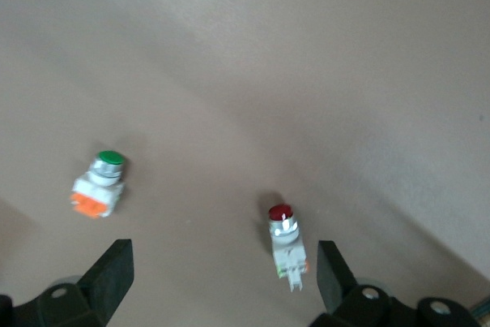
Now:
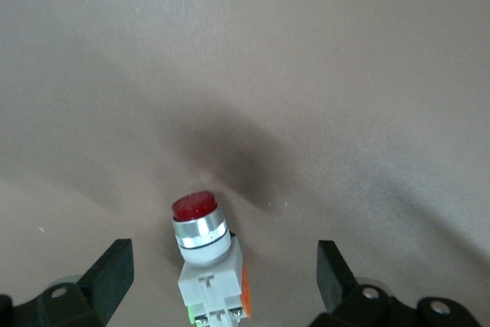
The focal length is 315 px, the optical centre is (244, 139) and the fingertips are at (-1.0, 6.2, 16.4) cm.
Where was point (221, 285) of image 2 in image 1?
[295, 253]
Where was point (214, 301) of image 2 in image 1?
[291, 261]
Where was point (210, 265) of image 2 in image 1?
[289, 244]
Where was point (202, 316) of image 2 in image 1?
[285, 268]
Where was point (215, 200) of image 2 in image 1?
[291, 209]
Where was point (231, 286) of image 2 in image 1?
[300, 254]
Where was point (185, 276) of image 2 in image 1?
[276, 249]
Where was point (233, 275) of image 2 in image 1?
[302, 248]
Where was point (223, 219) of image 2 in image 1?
[295, 219]
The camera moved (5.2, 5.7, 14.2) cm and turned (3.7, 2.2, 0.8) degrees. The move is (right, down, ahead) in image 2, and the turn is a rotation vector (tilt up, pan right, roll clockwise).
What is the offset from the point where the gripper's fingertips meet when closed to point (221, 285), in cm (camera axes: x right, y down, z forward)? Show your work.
Same point in image 1: (295, 253)
Lens distortion: small
Corrected for the turn = (295, 253) rotated by (-3.7, -2.2, -0.8) degrees = (286, 275)
Shift in x = 286 - 221 = 65 px
Pixels from centre = 286 - 244 = 42 px
Depth = (focal length * move right - pixels from centre * move ahead) / shift = (315 * 5.2 - 42 * 14.2) / 65 = (1638 - 596.4) / 65 = 1041.6 / 65 = 16.0 cm
Right of the camera = (x - centre x) * depth / focal length = (221 - 244) * 16.0 / 315 = -1.2 cm
Down from the camera = (y - centre y) * depth / focal length = (285 - 139) * 16.0 / 315 = 7.4 cm
From the fingertips = (right, down, depth) - fingertips = (-1.2, 7.4, 16.0) - (-1.0, 6.2, 16.4) = (-0.2, 1.2, -0.4) cm
Would the fingertips close on that exact spot? maybe
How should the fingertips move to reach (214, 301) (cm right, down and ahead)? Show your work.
Same point in image 1: (291, 261)
Lens distortion: small
Corrected for the turn = (291, 261) rotated by (-3.7, -2.2, -0.8) degrees = (282, 284)
Shift in x = 282 - 214 = 68 px
Pixels from centre = 282 - 244 = 38 px
Depth = (focal length * move right - pixels from centre * move ahead) / shift = (315 * 5.2 - 38 * 14.2) / 68 = (1638 - 539.6) / 68 = 1098.4 / 68 = 16.2 cm
Right of the camera = (x - centre x) * depth / focal length = (214 - 244) * 16.2 / 315 = -1.5 cm
Down from the camera = (y - centre y) * depth / focal length = (301 - 139) * 16.2 / 315 = 8.3 cm
From the fingertips = (right, down, depth) - fingertips = (-1.5, 8.3, 16.2) - (-1.0, 6.2, 16.4) = (-0.5, 2.1, -0.2) cm
Would the fingertips close on that exact spot? no
